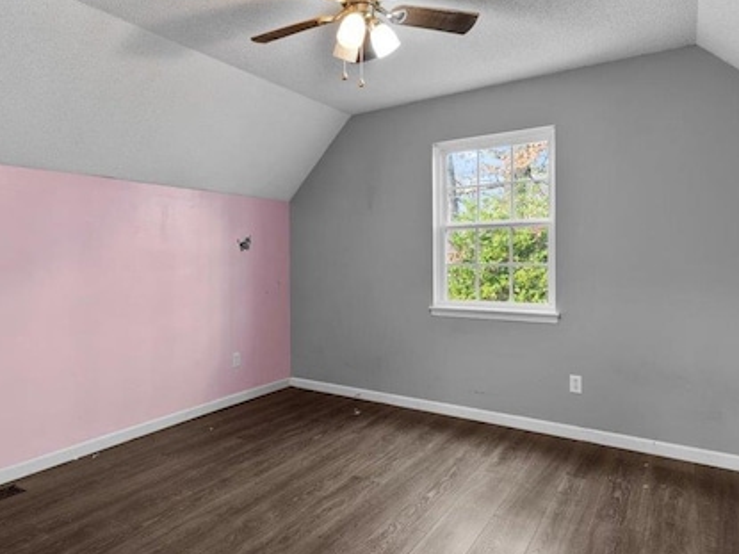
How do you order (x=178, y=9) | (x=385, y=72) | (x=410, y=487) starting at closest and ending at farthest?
1. (x=178, y=9)
2. (x=410, y=487)
3. (x=385, y=72)

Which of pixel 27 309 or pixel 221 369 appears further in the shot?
pixel 221 369

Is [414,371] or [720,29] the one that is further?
[414,371]

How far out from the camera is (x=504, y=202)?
3.94 m

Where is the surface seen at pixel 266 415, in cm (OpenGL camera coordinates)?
(-85, -111, -408)

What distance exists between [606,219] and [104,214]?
3384 millimetres

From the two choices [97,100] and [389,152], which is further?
[389,152]

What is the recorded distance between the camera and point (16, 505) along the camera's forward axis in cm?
257

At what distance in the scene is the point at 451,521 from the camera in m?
2.54

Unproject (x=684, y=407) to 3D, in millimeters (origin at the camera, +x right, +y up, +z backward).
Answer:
(1895, -783, -3306)

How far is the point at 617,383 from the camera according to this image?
3.49m

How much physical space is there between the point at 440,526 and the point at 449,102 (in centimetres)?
299

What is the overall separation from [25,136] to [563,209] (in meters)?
3.45

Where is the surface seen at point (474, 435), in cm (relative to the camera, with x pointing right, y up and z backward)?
(72, -111, -370)

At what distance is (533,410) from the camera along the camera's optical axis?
3.79m

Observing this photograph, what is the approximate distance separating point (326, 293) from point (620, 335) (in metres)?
2.39

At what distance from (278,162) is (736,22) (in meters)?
3.15

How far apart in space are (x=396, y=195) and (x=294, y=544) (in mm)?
2822

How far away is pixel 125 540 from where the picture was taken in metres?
2.27

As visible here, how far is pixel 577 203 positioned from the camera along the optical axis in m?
3.59

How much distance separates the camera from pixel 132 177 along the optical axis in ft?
11.5

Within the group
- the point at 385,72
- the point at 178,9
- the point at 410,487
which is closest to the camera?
the point at 178,9

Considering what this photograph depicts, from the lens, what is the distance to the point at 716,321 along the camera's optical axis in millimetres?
3216
